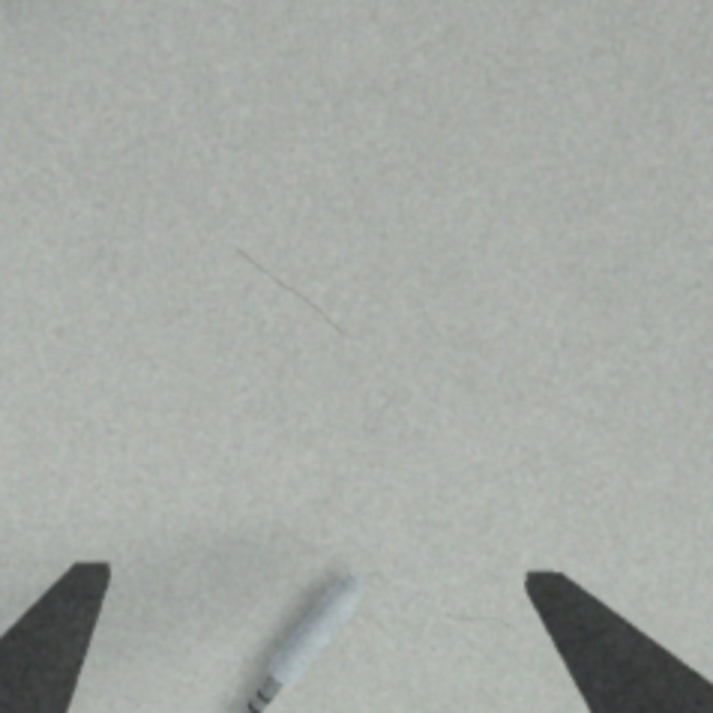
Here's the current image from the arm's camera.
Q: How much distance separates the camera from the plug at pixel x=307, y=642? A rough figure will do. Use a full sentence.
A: The distance between the lens and the plug at pixel x=307, y=642 is 168 mm.
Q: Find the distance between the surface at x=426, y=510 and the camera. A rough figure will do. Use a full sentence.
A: The depth of the surface at x=426, y=510 is 174 mm.
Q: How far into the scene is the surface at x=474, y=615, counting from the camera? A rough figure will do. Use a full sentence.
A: In camera coordinates, the surface at x=474, y=615 has a depth of 178 mm.
